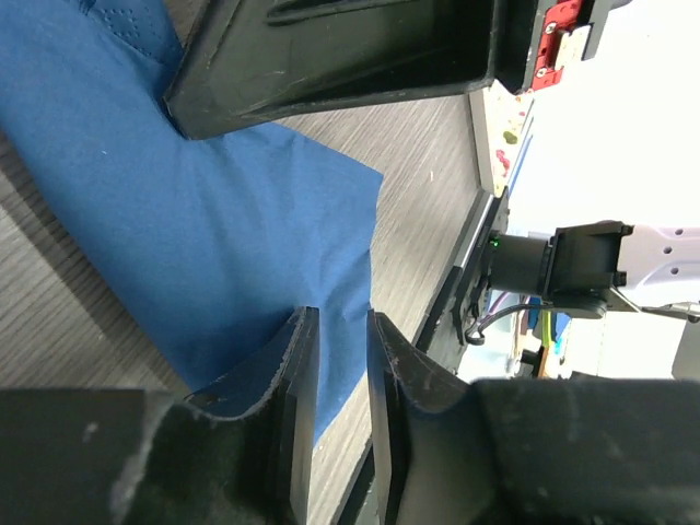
Question: Depth comparison between the spot at (282, 499) and the spot at (482, 196): which is farther?
A: the spot at (282, 499) B: the spot at (482, 196)
Answer: B

Question: Does the camera see the spot at (331, 342) at a greater distance than the spot at (77, 458)?
A: Yes B: No
Answer: A

Question: Estimate how far from the lens the spot at (420, 189) is.
A: 15.5 centimeters B: 4.4 centimeters C: 29.2 centimeters D: 8.3 centimeters
Answer: C

Question: How far is the spot at (207, 392) from where the picture was taken?
A: 4.7 centimeters B: 7.7 centimeters
Answer: B

